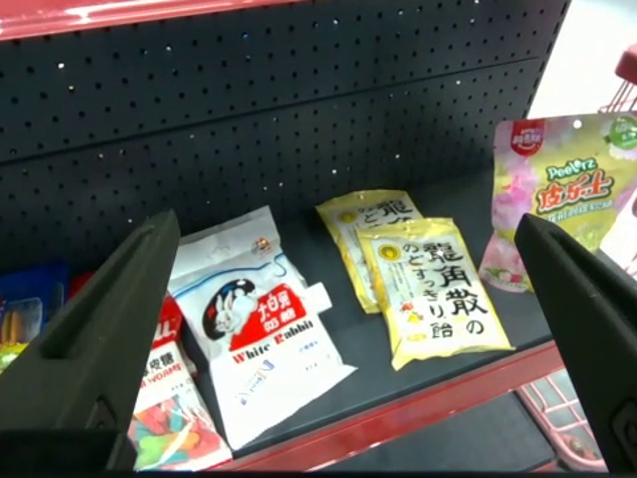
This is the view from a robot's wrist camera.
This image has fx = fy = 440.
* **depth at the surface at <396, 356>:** 17.7 inches
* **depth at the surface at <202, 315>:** 17.4 inches
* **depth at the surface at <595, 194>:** 17.9 inches
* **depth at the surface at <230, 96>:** 18.7 inches
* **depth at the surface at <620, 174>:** 17.5 inches
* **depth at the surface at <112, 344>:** 3.4 inches
